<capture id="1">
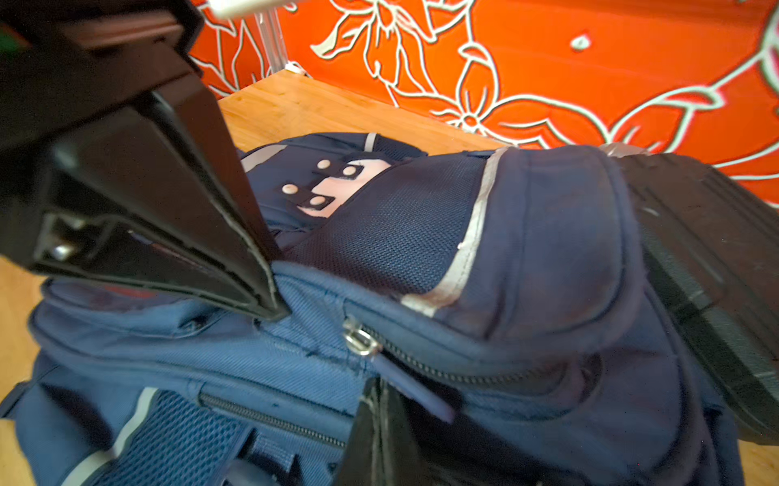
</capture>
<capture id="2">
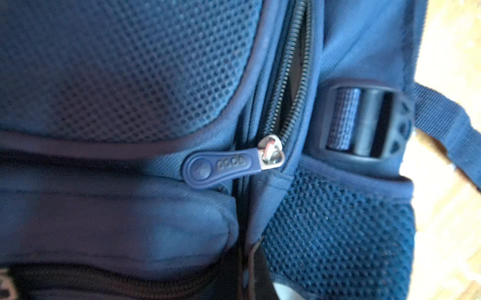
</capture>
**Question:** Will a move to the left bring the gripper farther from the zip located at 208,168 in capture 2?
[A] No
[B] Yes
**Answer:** A

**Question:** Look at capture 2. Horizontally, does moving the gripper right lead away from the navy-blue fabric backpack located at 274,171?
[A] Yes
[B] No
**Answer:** B

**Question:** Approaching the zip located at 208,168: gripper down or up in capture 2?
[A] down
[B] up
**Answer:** B

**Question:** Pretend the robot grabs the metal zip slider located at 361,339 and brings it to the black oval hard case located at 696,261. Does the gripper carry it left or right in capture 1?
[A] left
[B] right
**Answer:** B

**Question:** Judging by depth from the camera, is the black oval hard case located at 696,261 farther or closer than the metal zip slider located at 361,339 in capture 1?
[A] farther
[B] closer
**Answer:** A

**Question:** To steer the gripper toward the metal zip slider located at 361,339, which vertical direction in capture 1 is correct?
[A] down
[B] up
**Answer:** B

